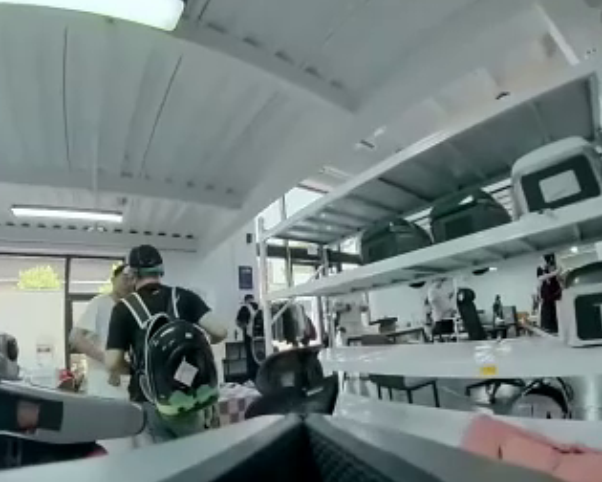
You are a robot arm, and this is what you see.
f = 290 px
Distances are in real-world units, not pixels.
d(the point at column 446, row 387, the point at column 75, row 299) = 17.5 feet
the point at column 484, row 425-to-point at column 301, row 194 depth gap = 18.5 feet
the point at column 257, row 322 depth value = 15.0 feet
